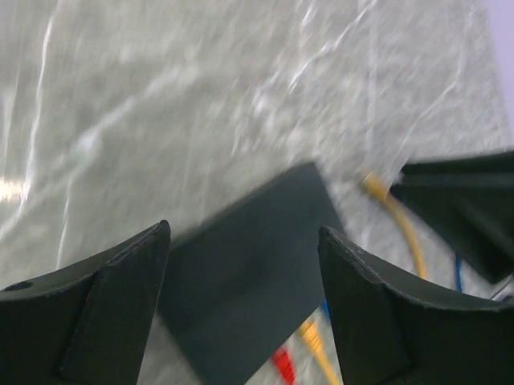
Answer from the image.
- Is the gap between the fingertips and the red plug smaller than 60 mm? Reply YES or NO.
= NO
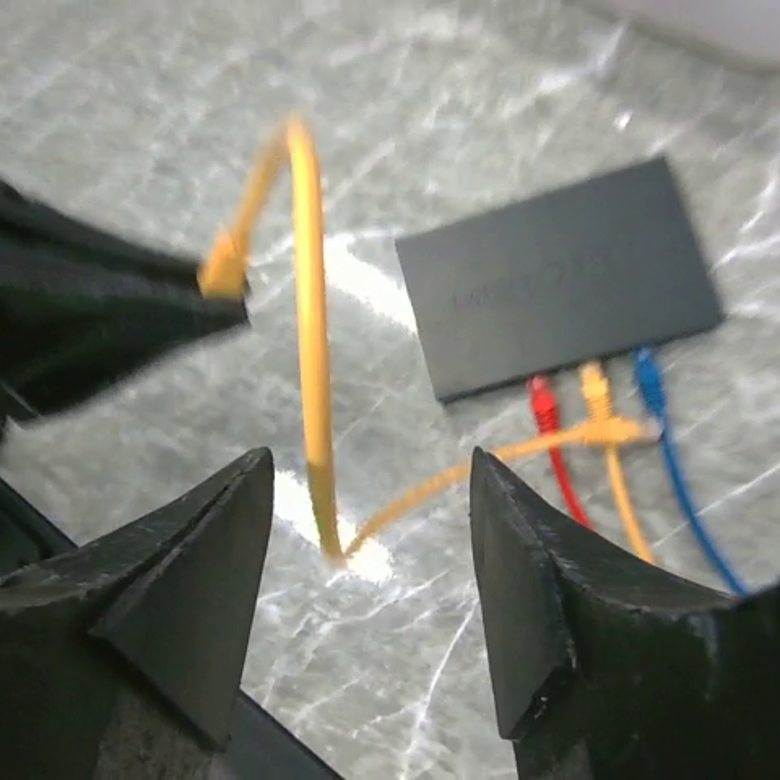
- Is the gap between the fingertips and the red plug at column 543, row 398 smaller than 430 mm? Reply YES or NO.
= YES
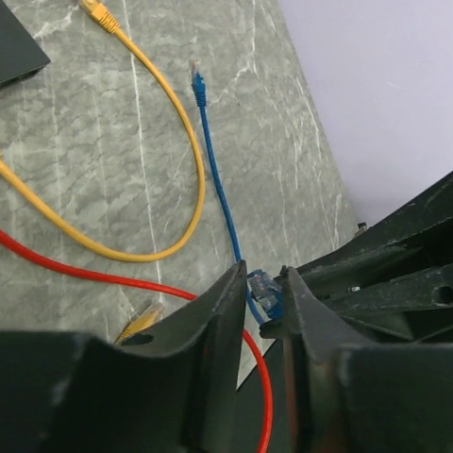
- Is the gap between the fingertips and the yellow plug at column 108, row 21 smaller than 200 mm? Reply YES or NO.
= NO
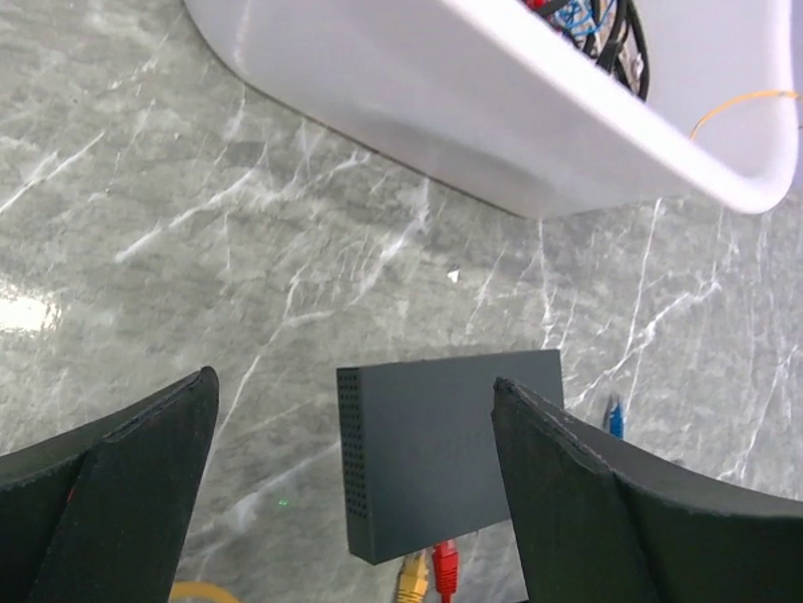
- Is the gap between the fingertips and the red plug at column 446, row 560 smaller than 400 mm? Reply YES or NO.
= YES
